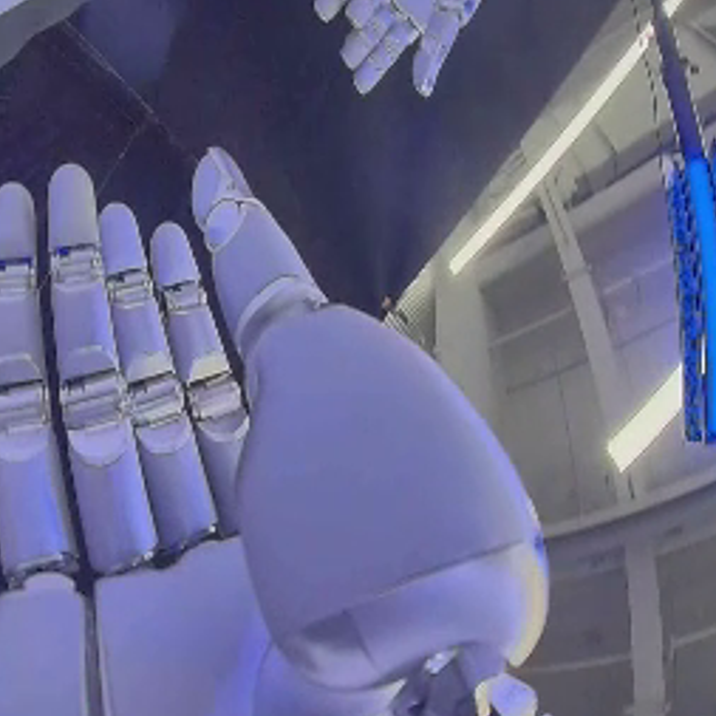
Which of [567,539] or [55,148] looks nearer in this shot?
[55,148]

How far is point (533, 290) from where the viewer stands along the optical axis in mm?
2716

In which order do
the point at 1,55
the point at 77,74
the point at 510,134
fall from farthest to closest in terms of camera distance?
1. the point at 510,134
2. the point at 77,74
3. the point at 1,55

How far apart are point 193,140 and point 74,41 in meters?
0.335

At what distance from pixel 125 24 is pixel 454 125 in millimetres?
984

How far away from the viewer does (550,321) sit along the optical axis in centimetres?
267.4

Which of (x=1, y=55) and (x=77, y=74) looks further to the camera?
(x=77, y=74)

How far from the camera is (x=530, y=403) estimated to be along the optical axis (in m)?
2.718

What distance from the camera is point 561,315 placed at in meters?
2.618

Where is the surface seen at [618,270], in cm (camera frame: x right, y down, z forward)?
(195.5, -46.2, 249.4)

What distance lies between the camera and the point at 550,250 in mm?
2648

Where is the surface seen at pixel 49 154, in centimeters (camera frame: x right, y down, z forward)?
(-60.5, -31.7, 54.3)

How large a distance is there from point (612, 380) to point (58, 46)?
257.9 cm

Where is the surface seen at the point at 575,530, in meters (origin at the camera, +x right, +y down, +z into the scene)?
(1.043, 0.663, 1.632)

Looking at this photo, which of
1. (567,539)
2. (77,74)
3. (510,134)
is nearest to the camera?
(77,74)

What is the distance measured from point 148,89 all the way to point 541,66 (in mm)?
1293

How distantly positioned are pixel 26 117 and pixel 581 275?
8.989ft

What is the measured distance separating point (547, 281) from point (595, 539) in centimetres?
156.3

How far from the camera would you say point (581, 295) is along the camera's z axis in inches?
87.19

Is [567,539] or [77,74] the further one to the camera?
[567,539]

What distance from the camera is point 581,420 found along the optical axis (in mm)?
2488

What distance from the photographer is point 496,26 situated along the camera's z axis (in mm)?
1004

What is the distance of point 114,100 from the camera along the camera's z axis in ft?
1.979
